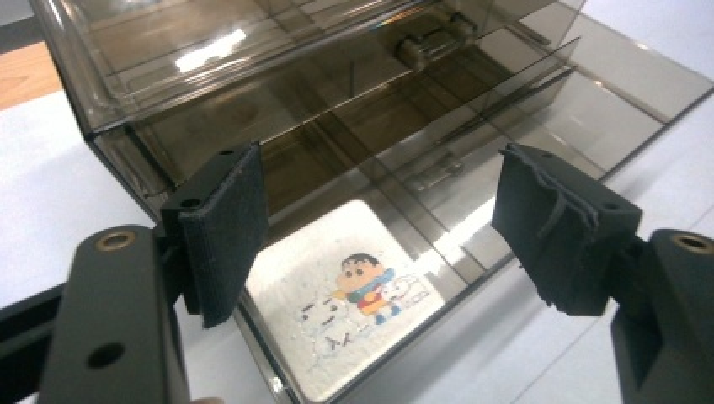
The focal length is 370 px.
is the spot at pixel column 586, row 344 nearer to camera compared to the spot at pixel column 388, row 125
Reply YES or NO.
YES.
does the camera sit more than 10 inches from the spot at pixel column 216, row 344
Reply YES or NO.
NO.
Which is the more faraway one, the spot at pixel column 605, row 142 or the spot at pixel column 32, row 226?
The spot at pixel column 605, row 142.
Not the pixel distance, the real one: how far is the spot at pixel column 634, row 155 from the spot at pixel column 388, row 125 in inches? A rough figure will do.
5 inches.
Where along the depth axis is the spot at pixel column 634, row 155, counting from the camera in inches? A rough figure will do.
6 inches.
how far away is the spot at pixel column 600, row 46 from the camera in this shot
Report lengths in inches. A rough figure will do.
8 inches.
